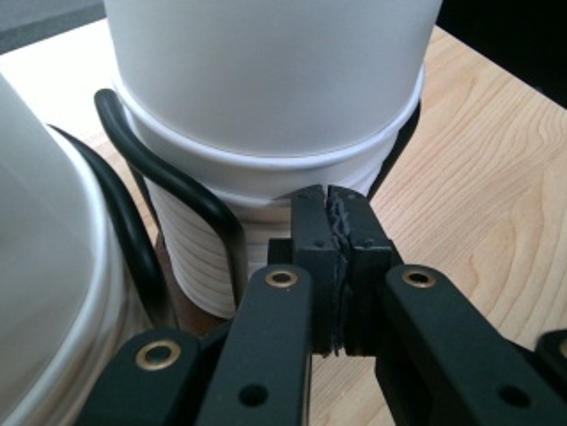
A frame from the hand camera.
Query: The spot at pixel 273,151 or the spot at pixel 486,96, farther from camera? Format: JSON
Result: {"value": "spot at pixel 486,96"}
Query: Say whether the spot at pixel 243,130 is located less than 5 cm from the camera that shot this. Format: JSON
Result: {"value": false}
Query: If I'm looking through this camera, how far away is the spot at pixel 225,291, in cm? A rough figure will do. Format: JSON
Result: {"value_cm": 16}
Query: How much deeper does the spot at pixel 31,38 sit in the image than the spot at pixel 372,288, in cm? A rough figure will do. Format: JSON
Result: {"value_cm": 112}
